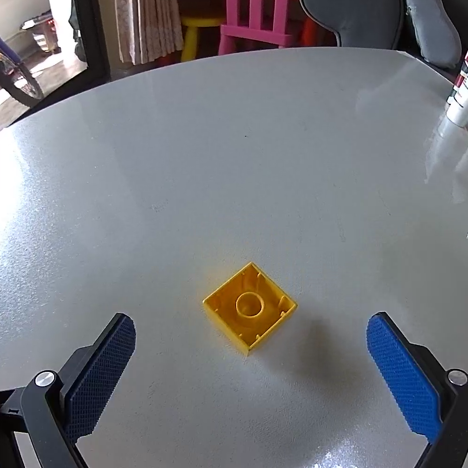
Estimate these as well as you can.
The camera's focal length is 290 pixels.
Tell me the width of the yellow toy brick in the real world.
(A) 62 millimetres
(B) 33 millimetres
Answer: (B)
